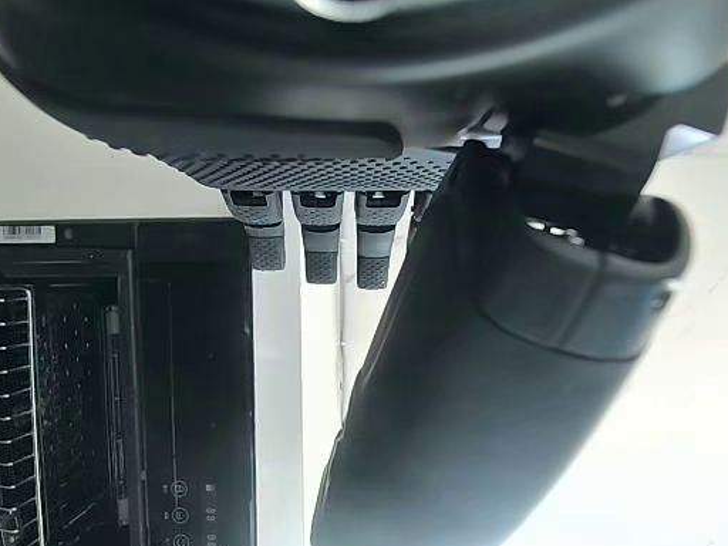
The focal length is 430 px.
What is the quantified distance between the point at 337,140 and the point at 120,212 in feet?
1.232

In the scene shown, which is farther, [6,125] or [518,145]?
[6,125]

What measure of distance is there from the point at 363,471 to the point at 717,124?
82 millimetres

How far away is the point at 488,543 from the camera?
8.8 centimetres

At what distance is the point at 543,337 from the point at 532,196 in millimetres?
20

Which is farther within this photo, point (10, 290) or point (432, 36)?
point (10, 290)

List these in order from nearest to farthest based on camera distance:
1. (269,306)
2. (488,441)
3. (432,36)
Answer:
(432,36) → (488,441) → (269,306)

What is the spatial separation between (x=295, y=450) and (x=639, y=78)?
0.369 metres

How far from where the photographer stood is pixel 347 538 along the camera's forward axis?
9.2 cm

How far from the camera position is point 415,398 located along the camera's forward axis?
0.076 m

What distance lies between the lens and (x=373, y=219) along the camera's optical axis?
0.524 ft

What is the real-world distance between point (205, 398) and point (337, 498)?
1.096 feet

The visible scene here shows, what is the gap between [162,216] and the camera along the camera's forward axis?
37.4 cm

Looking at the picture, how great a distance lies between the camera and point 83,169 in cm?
37.8

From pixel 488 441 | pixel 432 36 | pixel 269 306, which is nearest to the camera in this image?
pixel 432 36

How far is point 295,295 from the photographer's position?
355 mm

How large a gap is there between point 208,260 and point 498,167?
0.348 metres

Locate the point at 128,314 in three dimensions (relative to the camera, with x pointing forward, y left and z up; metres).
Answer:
(0.377, 0.207, -0.037)

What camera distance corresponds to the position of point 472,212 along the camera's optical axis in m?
0.065

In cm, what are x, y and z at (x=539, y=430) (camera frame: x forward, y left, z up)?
(7.3, -2.9, -2.6)

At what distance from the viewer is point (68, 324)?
15.53 inches

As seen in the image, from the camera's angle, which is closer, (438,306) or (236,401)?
(438,306)

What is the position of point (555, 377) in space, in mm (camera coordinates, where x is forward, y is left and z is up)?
(67, -29, -16)
